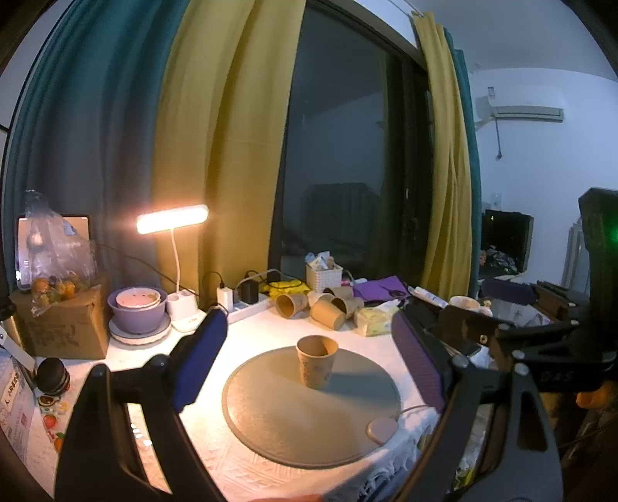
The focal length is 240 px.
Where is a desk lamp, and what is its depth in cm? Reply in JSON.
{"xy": [183, 311], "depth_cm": 55.9}
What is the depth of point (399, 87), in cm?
114.3
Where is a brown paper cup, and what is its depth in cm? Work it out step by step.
Location: (325, 312)
Edge pixels: (313, 305), (343, 322)
Size in pixels = sqrt((343 - 313)**2 + (322 - 305)**2) = 34 px
Real size ~ 9.4 cm
Depth = focal length * real size / size in pixels = 240 * 9.4 / 34 = 66.4 cm
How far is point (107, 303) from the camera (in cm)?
41.9
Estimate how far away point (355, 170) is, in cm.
110.2
